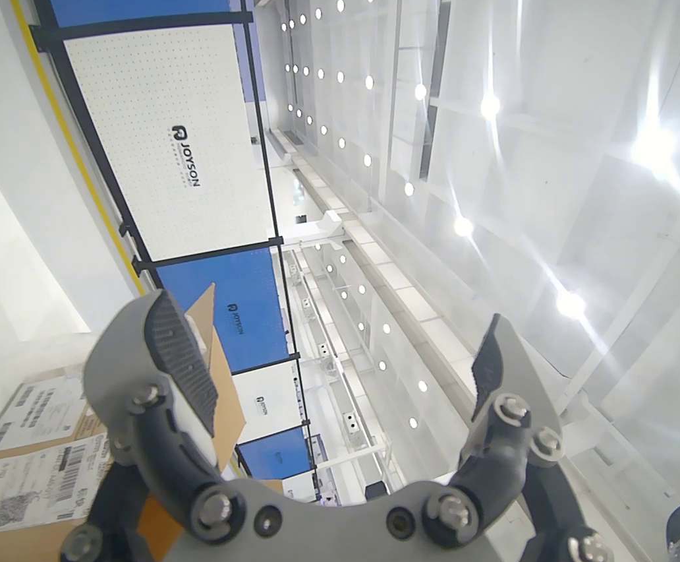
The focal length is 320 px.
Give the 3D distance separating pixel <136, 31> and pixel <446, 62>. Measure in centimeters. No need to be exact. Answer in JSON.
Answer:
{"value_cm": 548}
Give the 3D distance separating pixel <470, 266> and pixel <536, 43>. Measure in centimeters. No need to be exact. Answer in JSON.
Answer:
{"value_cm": 346}
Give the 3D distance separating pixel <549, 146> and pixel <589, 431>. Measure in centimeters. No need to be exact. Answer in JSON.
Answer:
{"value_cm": 381}
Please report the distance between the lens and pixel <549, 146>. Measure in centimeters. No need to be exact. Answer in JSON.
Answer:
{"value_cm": 425}
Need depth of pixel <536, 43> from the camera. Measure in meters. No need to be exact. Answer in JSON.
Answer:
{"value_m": 4.11}
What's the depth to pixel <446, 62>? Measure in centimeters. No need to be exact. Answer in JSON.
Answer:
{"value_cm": 562}
